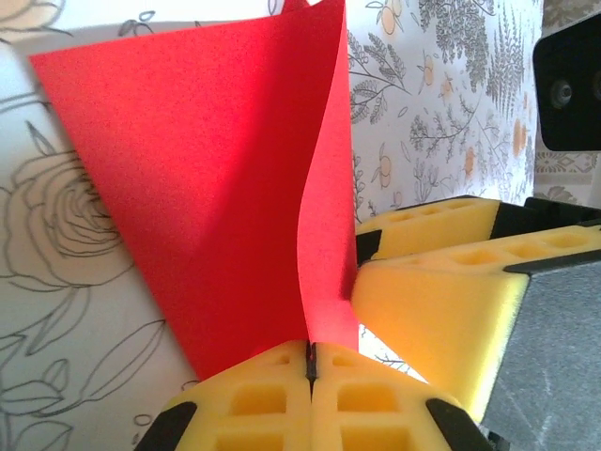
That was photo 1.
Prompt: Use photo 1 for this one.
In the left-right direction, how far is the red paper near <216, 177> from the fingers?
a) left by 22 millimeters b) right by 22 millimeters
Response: a

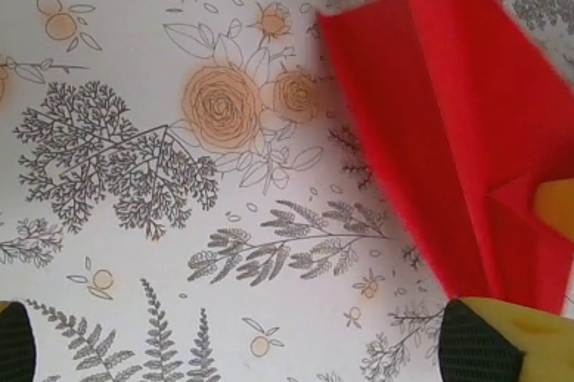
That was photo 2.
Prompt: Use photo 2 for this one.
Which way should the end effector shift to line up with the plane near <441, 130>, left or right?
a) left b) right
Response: b

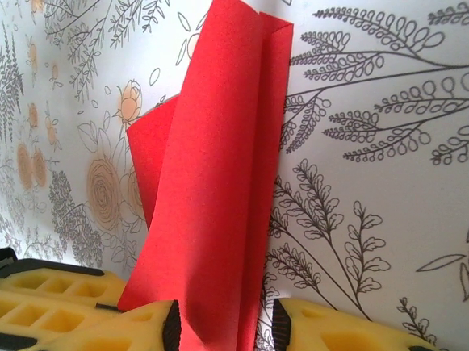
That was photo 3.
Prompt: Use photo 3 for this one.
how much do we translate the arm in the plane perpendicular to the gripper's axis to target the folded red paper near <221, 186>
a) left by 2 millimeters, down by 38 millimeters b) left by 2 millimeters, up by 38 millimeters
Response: b

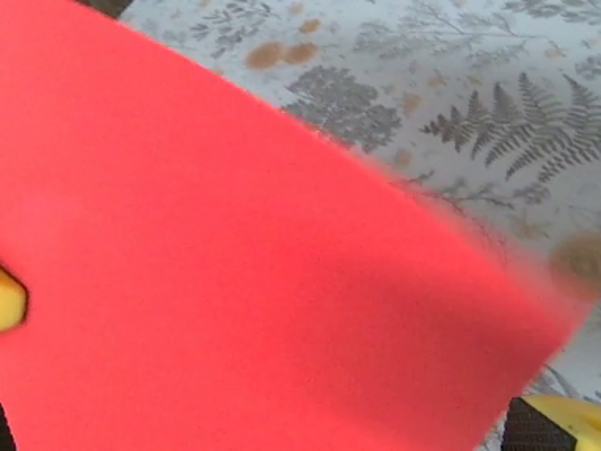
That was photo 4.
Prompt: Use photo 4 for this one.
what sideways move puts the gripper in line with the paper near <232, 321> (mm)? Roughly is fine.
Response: Left by 6 millimeters

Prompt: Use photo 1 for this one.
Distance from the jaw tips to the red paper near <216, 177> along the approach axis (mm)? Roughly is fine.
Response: 12 millimeters

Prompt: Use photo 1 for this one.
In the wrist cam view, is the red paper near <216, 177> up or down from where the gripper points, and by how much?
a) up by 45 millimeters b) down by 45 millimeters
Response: a

